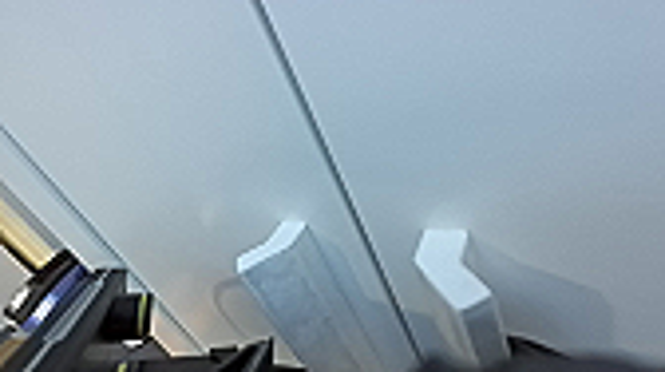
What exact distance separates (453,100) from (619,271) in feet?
0.225

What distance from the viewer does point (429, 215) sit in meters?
0.116

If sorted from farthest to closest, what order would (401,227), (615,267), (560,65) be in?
(401,227)
(615,267)
(560,65)

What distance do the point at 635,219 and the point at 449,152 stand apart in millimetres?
49

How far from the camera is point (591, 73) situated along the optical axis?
74mm

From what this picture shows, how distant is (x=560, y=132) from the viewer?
0.275 ft

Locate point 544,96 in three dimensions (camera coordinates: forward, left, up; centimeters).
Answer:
(8.1, -5.2, 2.2)

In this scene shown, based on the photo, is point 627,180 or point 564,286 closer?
point 627,180

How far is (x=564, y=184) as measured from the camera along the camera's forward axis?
90 millimetres

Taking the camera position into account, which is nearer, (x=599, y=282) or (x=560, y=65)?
(x=560, y=65)

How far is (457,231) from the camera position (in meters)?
0.114

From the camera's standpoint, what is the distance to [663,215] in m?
0.084

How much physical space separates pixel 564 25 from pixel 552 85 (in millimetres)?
13

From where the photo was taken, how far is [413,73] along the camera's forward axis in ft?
0.301

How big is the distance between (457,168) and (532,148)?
0.065 feet

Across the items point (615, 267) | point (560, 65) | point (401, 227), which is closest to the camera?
point (560, 65)

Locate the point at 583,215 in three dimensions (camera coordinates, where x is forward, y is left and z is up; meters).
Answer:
(0.093, -0.070, -0.007)

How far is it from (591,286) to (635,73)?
0.214 ft

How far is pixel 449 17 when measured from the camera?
0.265 feet

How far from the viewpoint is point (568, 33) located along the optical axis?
0.072 m

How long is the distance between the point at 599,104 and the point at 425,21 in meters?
0.043

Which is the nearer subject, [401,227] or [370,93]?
[370,93]

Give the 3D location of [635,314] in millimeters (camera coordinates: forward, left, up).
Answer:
(103, -94, -38)
